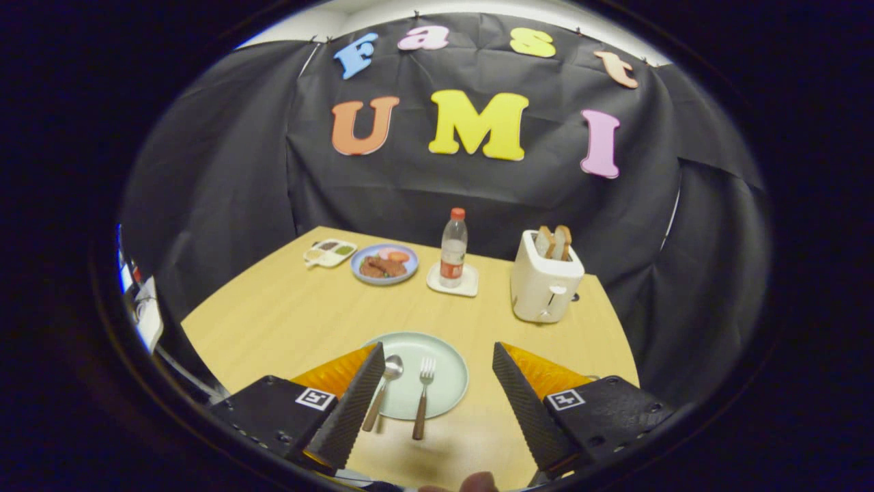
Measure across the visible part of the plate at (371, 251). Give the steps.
Physical size ≈ 20.1 cm
Edges: (350, 264), (418, 264)
Size in pixels = 418 − 350 = 68 px
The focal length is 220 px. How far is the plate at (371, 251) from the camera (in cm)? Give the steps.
Depth = focal length × physical size ÷ size in pixels = 220 × 20.1 ÷ 68 = 65.0 cm
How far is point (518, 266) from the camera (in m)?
0.543
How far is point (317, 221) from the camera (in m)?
0.942
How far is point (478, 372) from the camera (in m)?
0.335
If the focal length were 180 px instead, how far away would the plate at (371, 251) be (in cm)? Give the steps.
Depth = focal length × physical size ÷ size in pixels = 180 × 20.1 ÷ 68 = 53.2 cm
